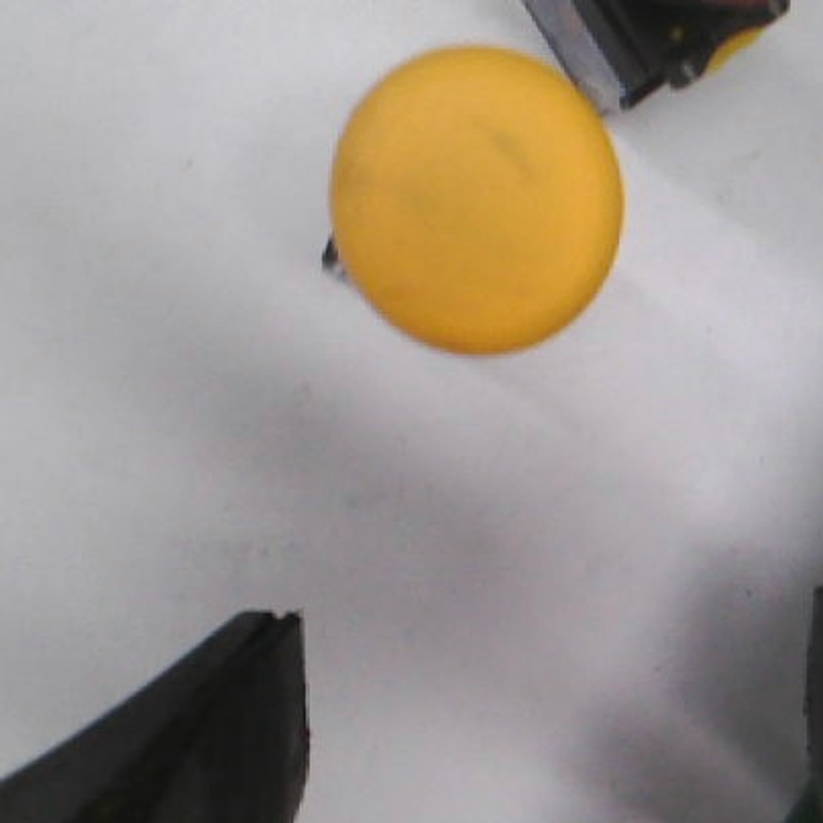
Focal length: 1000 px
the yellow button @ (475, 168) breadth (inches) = 1.5
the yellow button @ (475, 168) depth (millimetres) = 128
